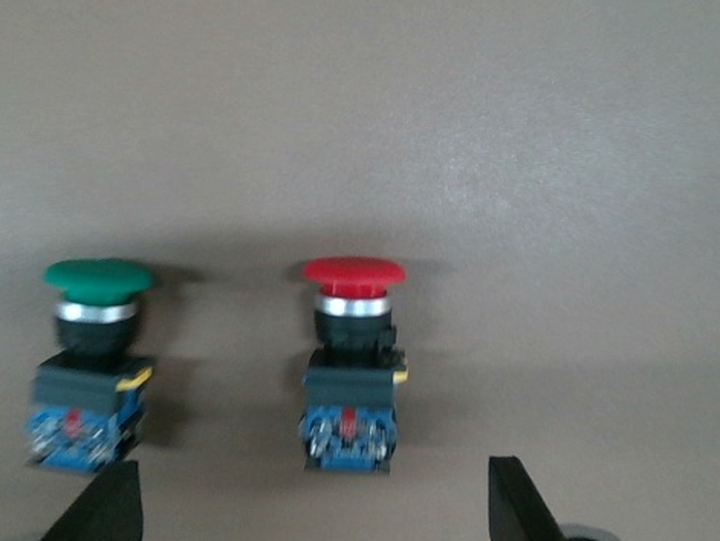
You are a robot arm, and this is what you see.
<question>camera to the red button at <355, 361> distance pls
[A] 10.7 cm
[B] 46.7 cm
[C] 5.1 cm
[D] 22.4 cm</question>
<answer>D</answer>
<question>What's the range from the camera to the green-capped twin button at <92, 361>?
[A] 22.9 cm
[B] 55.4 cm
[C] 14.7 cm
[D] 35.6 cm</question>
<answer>A</answer>
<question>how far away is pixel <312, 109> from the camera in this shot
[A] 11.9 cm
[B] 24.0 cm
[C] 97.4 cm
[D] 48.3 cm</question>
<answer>B</answer>
